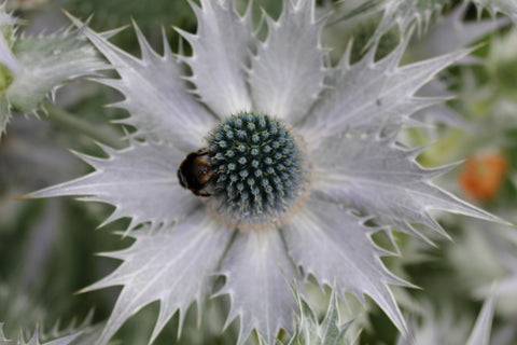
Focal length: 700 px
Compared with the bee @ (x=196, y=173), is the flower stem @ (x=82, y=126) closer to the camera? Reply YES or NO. NO
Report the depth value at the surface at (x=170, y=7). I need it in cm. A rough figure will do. approx. 18 cm
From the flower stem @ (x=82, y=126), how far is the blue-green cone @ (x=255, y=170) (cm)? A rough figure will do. approx. 4 cm
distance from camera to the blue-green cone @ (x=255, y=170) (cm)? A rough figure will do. approx. 15 cm
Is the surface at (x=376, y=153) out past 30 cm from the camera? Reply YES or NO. NO
